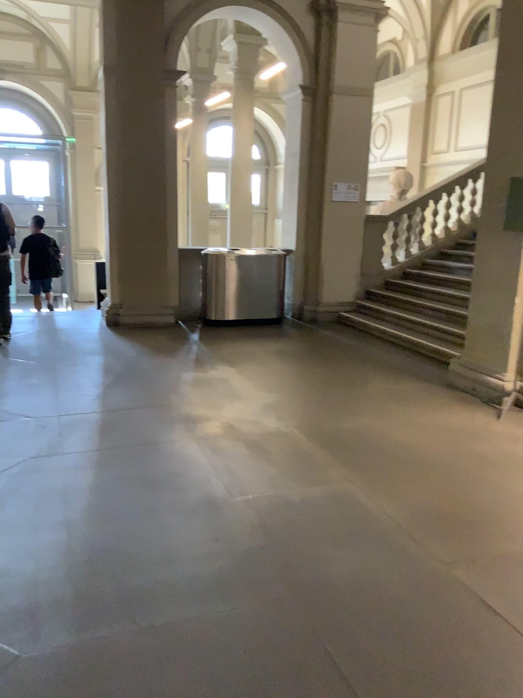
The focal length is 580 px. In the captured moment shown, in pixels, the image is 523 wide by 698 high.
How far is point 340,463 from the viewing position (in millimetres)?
3574

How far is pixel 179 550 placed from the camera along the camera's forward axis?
261cm

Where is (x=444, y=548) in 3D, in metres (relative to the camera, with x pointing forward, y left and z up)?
(2.69, -0.86, -0.96)

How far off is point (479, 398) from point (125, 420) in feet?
9.52

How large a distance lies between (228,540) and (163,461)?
0.97 m

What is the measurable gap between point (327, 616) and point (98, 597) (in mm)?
899

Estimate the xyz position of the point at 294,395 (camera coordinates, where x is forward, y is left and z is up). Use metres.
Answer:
(4.86, -0.28, -0.45)

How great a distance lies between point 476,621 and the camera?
2207 mm

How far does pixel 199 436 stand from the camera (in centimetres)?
395

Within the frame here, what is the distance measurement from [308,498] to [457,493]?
0.86 m

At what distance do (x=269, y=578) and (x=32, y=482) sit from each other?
1.52 meters

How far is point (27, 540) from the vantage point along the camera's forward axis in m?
2.65

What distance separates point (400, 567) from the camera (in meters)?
2.54

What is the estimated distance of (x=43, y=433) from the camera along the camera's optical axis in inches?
153

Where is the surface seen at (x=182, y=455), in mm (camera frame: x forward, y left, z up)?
(3635, 490, -716)

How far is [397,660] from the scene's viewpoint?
2.01 m

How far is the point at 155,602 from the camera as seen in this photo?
226cm
